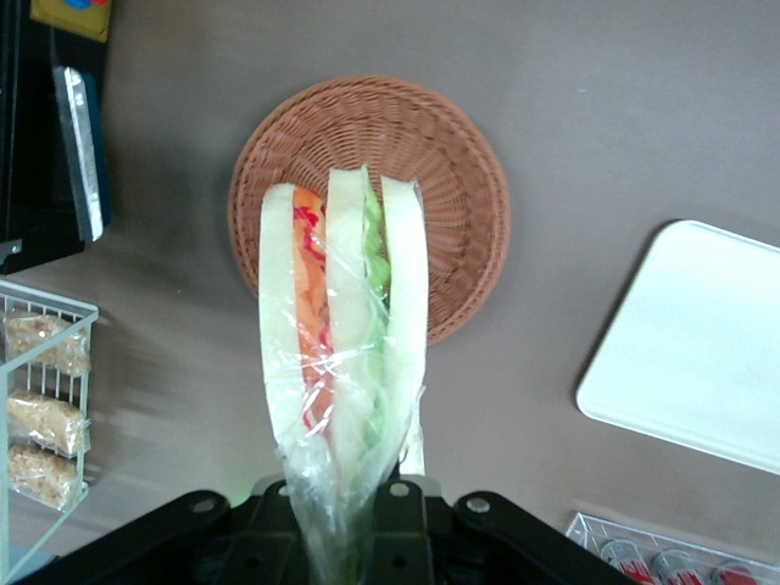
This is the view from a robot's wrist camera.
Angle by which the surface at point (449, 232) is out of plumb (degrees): 89
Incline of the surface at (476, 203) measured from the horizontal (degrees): 60
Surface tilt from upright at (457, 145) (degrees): 27
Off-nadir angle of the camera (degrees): 19
